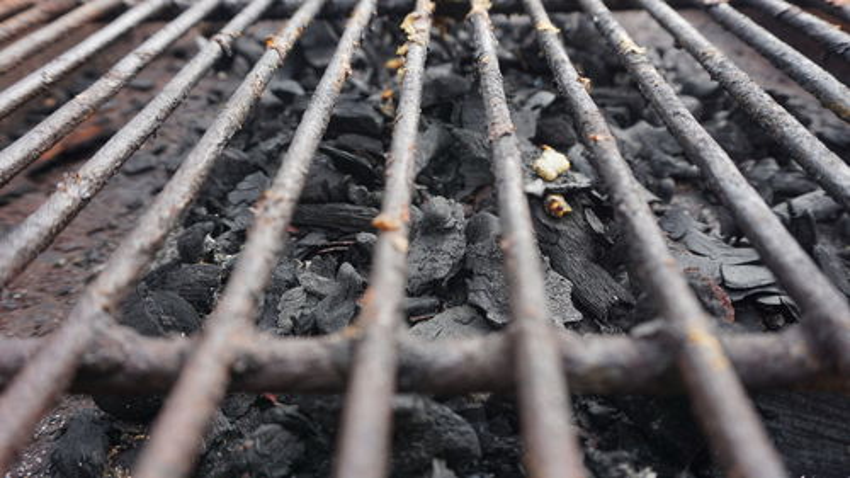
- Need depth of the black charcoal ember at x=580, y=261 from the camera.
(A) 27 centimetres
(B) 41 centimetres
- A
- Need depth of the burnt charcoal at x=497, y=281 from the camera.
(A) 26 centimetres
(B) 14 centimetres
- A
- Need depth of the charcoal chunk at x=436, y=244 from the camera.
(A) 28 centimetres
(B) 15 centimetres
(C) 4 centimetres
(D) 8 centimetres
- A
